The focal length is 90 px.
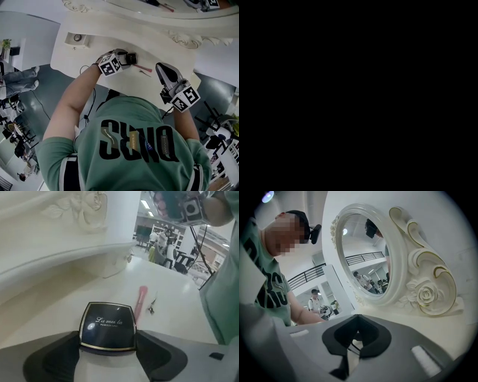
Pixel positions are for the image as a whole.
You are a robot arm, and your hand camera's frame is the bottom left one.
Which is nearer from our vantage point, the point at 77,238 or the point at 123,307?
the point at 123,307

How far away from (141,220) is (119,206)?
3235mm

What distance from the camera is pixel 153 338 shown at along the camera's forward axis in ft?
0.23

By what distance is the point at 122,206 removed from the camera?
1.171 ft

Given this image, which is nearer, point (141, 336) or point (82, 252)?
point (141, 336)

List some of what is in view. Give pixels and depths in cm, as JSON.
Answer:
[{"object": "black square compact", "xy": [107, 326], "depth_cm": 9.0}]

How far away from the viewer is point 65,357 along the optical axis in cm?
5.6

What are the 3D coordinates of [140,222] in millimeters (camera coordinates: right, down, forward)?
(773, -2227, 2834)

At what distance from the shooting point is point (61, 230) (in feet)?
0.55

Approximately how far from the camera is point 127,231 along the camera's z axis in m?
0.53

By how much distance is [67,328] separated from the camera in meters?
0.11

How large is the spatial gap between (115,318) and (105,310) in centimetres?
1.4

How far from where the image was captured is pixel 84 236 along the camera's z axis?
0.763ft

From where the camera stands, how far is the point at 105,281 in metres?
0.23

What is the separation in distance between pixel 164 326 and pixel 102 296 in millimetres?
134

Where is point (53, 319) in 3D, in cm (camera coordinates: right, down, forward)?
(-10.1, 5.3, 11.8)

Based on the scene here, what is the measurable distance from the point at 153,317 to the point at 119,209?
0.45 m

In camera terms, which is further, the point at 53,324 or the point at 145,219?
the point at 145,219
